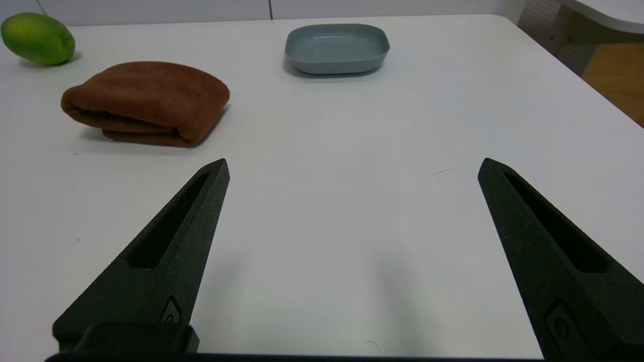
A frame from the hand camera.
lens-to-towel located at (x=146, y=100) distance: 0.285 m
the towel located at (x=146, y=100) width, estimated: 0.084 m
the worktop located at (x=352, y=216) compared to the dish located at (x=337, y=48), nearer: the worktop
